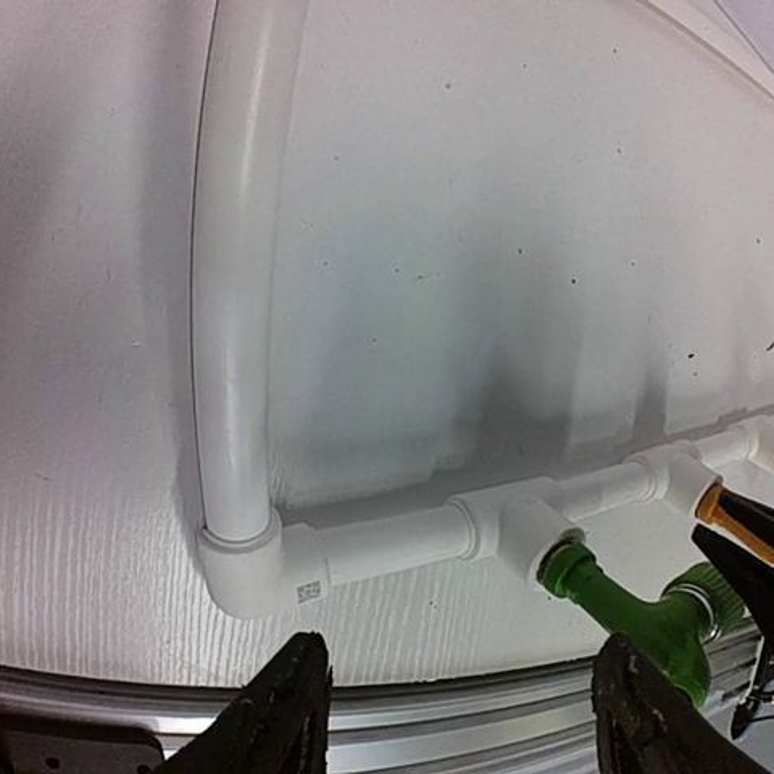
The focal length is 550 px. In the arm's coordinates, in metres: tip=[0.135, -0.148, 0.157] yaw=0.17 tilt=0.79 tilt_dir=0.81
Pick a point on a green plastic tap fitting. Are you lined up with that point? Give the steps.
Green plastic tap fitting: at (632, 600)
Going straight down, the gripper lands at: (268, 522)
Gap right in the image: about 0.132 m
Gap up in the image: about -0.045 m
Image right, in the arm's axes = (cos(yaw), sin(yaw)) = (cos(0.17), sin(0.17)) = (0.986, 0.169)
Image up, in the arm's axes = (-sin(yaw), cos(yaw)) = (-0.169, 0.986)
Move = gap right * image right + gap up * image up = 0.132 * (0.986, 0.169) + (-0.045) * (-0.169, 0.986) = (0.138, -0.022) m
Target = tip + move = (0.135, -0.148) + (0.138, -0.022) = (0.273, -0.170) m
Length of the move = sqrt(0.138^2 + (-0.022)^2) = 0.140 m
Lined up (within 0.02 m)? 0.140 >= 0.02, so no
